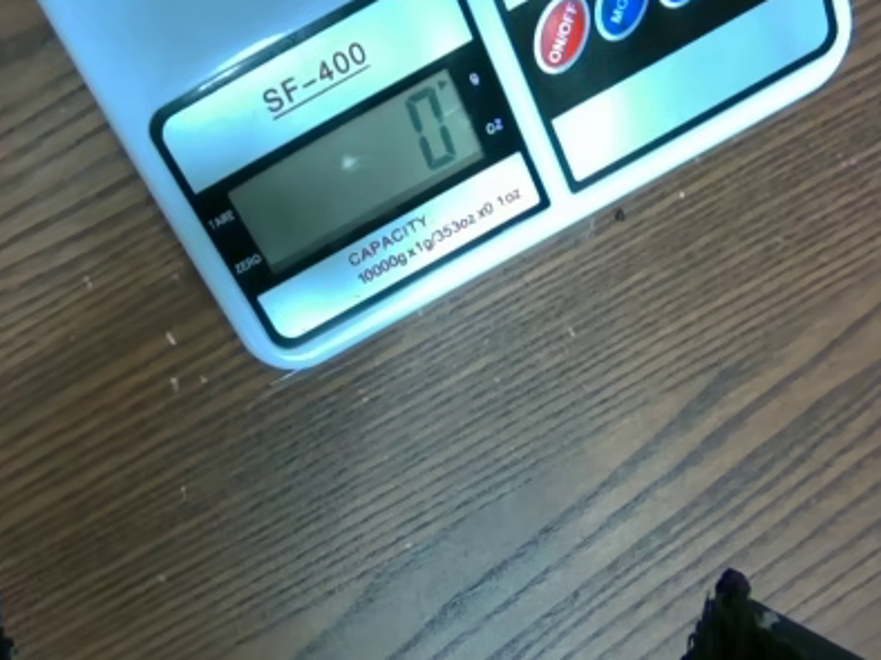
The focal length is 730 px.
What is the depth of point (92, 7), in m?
0.14
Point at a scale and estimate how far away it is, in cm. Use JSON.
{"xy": [383, 119], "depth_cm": 14.8}
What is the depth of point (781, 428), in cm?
19.5
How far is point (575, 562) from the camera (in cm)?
19.7
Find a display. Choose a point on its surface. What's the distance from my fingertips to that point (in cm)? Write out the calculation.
Where the fingertips would meet: at (355, 628), depth ≈ 9.5 cm
Display: at (338, 186), depth ≈ 15.1 cm
Ahead = object depth - fingertip depth = 15.1 - 9.5 = 5.6 cm
Right of the fingertips ≈ -0.4 cm
Down from the fingertips ≈ -7.2 cm
Straight-line distance = √(ahead² + right² + down²) = √(5.6² + (-0.4)² + (-7.2)²) = 9.1 cm
